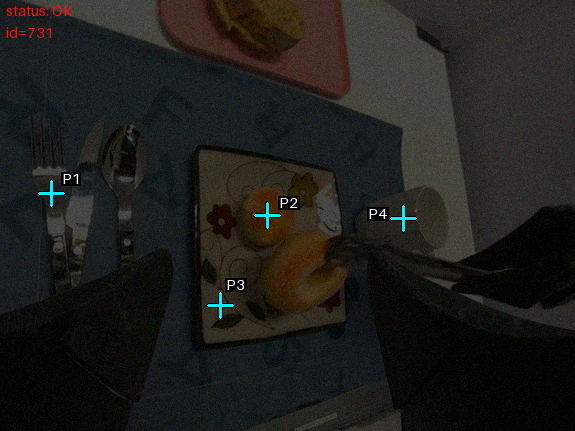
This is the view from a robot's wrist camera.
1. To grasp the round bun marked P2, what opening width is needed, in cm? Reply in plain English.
Looks like 6.5 cm.
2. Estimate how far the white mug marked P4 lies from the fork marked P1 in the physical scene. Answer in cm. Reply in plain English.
My estimate is 38.8 cm.
